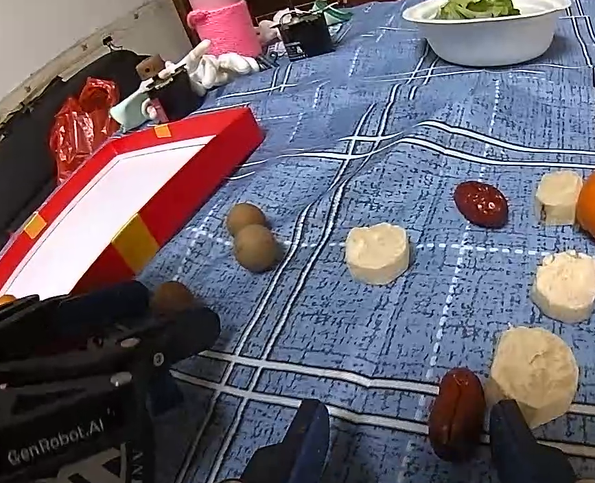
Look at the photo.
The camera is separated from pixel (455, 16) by 30.5 cm.
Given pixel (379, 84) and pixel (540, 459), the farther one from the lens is pixel (379, 84).
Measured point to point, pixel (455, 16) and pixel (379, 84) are 8.9 cm apart.
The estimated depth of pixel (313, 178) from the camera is 25.5 cm.
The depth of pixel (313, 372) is 15.7 cm.
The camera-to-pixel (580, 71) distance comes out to 26.1 cm.
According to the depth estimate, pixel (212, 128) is 36.1 cm from the camera.
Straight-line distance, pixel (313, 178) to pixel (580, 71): 22.9 cm.
